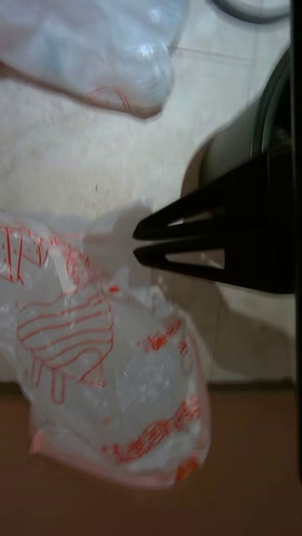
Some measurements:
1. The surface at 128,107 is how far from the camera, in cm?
46.6
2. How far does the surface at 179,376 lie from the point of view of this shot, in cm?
37.9
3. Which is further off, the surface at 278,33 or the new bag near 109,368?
surface at 278,33
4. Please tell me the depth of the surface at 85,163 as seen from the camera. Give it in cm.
47.3
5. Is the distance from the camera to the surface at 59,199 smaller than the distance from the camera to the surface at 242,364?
Yes
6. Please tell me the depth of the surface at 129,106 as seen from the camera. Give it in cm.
46.6
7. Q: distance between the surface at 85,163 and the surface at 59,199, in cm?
7.5
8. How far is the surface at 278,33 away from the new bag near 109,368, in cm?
62.2
